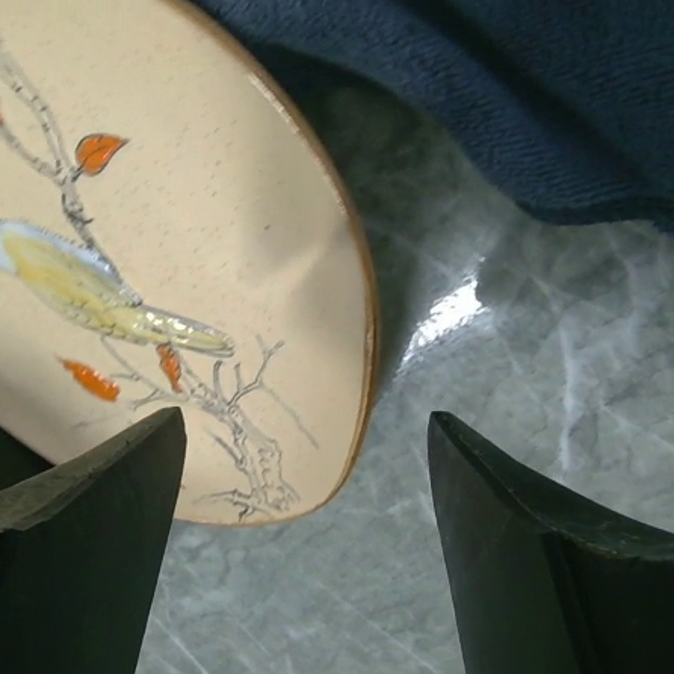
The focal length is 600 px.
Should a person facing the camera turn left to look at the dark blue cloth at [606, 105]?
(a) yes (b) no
(a) yes
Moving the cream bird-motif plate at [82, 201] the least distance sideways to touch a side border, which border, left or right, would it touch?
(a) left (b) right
(a) left
